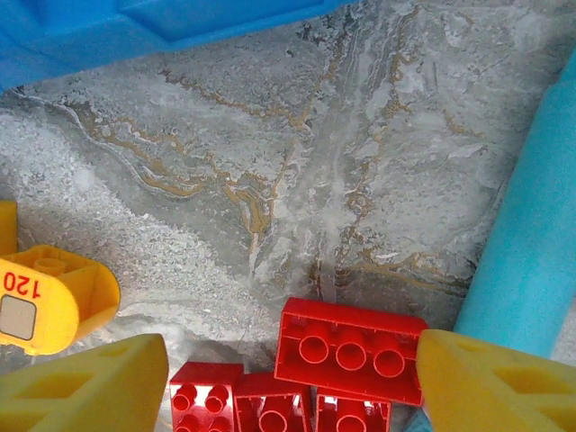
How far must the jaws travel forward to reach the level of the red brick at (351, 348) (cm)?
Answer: 4.2
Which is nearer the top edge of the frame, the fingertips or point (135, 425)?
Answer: The fingertips.
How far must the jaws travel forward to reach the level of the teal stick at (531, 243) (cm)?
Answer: 4.4
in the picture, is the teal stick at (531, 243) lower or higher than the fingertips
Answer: Higher.
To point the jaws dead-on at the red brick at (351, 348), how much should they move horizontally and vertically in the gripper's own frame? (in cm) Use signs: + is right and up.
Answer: 2.6, -4.4
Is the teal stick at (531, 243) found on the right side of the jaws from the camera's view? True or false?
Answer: True.
